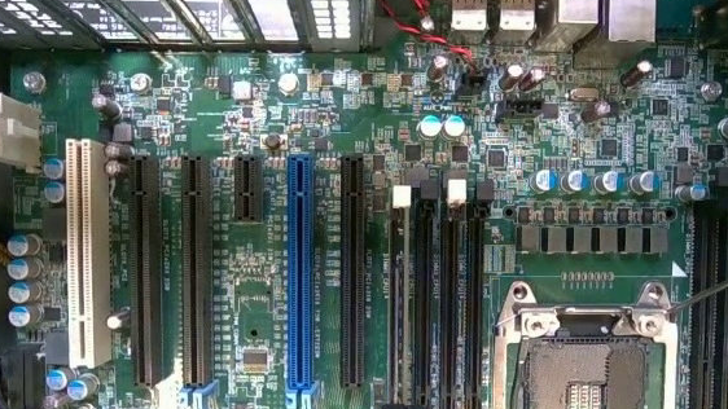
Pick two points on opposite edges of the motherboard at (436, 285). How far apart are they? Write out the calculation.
True size ~ 26.8 cm
Edge pixels: (19, 300), (691, 277)
Apparent size = sqrt((691 - 19)**2 + (300 - 277)**2) = 672 px
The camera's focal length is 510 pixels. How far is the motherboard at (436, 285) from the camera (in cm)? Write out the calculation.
Distance = focal length * true size / apparent size = 510 * 26.8 / 672 = 20.3 cm
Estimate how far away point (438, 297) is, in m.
0.205
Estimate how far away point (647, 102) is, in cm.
20.4
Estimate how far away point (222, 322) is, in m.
0.206
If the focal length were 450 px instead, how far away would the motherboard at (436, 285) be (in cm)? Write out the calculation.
Distance = focal length * true size / apparent size = 450 * 26.8 / 672 = 17.9 cm
